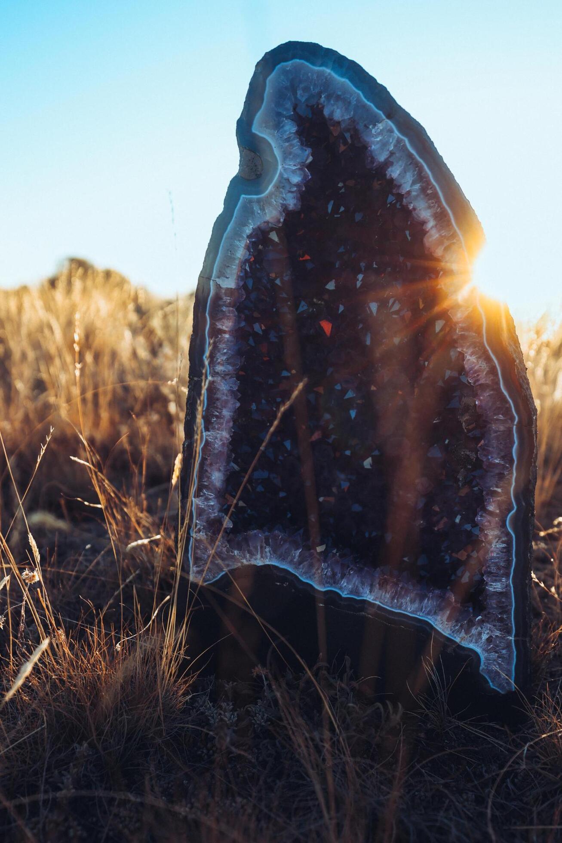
Q1. how about the surface at (x=447, y=573), is it farther than 80 cm from the camera
A1. No

Q2. Depth of the purple amethyst crystal at (x=365, y=372) from the viewer? Answer in a sentence.
A2. The estimated depth of the purple amethyst crystal at (x=365, y=372) from the camera is 53.5 cm.

Q3. From where this photo was taken, how far away is the surface at (x=394, y=363)? Answer in a sentence.
A3. Relative to the camera, the surface at (x=394, y=363) sits at a depth of 52.8 cm.

Q4. Estimate, in the real 3D scene, the distance from the purple amethyst crystal at (x=365, y=372) to the surface at (x=447, y=573). Answer in a sentence.
A4. The 3D distance between the purple amethyst crystal at (x=365, y=372) and the surface at (x=447, y=573) comes to 14.7 cm.

Q5. The surface at (x=308, y=272) — depth? Answer in a sentence.
A5. In camera coordinates, the surface at (x=308, y=272) has a depth of 53.3 cm.

